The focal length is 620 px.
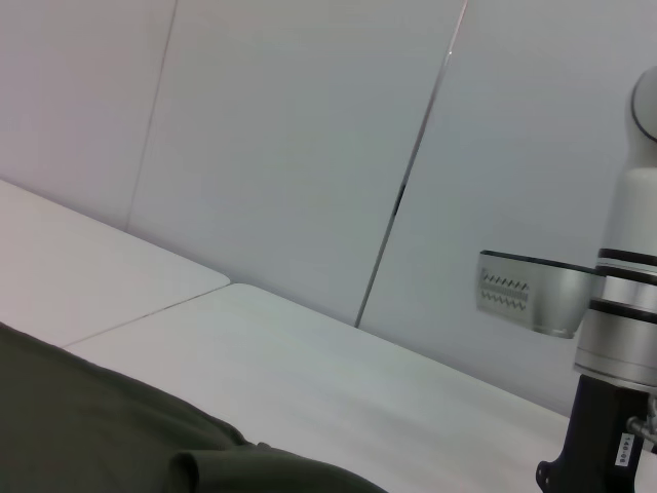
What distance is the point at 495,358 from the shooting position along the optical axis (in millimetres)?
793

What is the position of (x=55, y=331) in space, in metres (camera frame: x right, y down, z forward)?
(-0.246, 0.075, 0.584)

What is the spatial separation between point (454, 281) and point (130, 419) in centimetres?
45.8

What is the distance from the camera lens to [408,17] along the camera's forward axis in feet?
2.51

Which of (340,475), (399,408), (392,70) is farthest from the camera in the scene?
(392,70)

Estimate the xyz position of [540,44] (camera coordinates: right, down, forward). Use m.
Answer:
(0.250, -0.236, 0.723)

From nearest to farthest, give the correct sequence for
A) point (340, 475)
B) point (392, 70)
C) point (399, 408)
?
point (340, 475), point (399, 408), point (392, 70)

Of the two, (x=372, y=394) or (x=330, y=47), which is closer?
(x=372, y=394)

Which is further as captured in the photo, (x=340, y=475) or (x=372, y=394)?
(x=372, y=394)

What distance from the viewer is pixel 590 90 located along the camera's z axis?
0.71m

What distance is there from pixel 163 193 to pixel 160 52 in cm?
19.6

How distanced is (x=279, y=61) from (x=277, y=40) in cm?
2.6

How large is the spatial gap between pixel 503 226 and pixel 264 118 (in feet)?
1.12

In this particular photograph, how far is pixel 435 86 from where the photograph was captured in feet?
2.51

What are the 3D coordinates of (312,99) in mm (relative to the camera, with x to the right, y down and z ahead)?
(-12, -198, 818)

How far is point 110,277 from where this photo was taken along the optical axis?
2.456 ft

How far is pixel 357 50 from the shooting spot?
0.79m

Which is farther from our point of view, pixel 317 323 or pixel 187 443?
pixel 317 323

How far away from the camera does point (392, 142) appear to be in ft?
2.60

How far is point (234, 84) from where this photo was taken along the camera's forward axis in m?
0.85

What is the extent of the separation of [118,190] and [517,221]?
56.9cm

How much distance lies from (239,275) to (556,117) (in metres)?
0.46

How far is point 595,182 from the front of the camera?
0.73 metres
